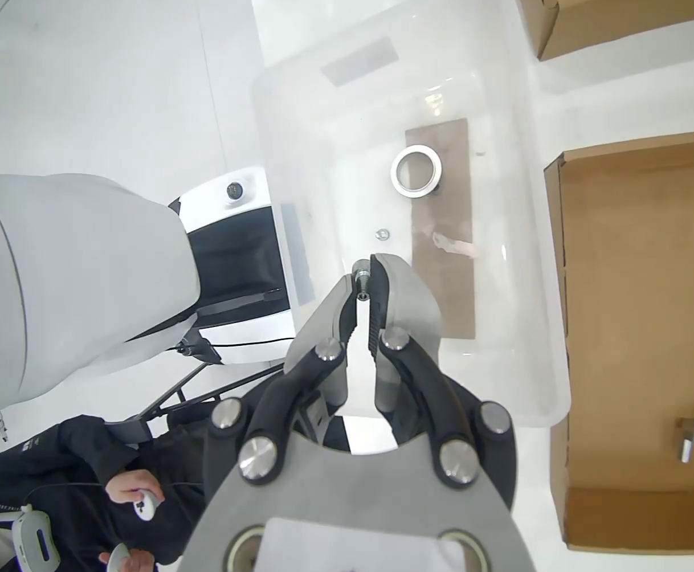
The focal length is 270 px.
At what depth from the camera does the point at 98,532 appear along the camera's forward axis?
0.661 m

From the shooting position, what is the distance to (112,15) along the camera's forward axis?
4.223 feet

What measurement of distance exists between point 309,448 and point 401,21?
255mm

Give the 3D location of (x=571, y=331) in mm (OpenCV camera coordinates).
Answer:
(204, 42, 237)

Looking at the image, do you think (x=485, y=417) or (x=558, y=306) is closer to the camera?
(x=485, y=417)

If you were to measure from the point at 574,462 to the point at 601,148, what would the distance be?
28.4 centimetres

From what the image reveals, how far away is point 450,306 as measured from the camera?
0.908ft

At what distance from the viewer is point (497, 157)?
0.786ft

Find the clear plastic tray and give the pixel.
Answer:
(543,304)

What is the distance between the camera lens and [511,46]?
15.5 centimetres

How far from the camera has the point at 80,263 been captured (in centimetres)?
24.8

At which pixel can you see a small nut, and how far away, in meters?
(381,233), 0.290 meters

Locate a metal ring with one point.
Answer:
(416,170)

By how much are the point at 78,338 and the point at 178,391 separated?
3.158 feet

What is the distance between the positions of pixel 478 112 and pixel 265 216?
0.670m

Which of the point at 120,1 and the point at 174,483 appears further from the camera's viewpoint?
the point at 120,1

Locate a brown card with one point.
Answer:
(446, 292)

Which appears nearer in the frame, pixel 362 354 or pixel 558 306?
pixel 558 306

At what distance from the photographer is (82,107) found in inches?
57.40

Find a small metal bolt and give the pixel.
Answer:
[360,266]

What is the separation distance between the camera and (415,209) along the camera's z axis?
0.274 metres

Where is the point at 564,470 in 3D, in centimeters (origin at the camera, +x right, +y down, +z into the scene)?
(17.8, 15.1, 21.2)
